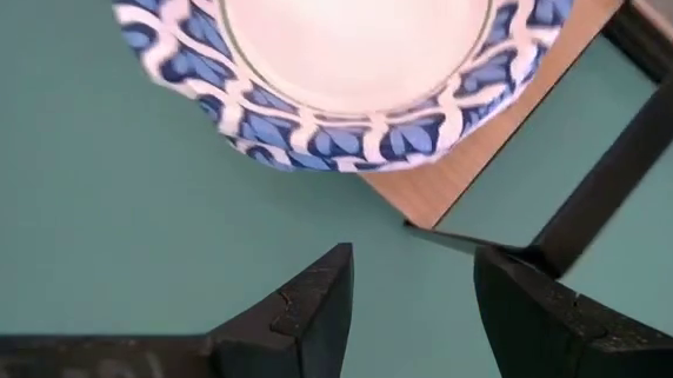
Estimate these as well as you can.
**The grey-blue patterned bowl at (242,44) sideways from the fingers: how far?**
left 7.3 cm

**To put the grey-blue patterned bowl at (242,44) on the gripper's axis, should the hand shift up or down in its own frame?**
up

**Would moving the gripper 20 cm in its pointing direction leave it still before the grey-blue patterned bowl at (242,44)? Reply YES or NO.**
NO

